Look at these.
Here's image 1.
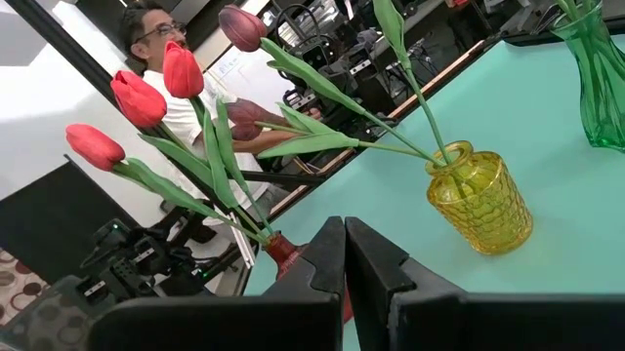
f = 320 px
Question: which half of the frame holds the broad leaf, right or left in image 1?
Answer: Left

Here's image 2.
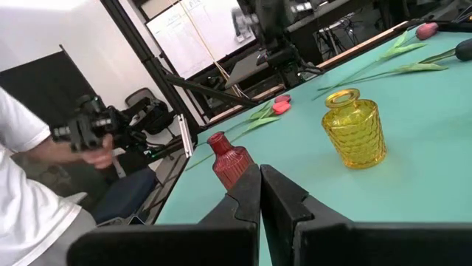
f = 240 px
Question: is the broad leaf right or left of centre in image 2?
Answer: Right

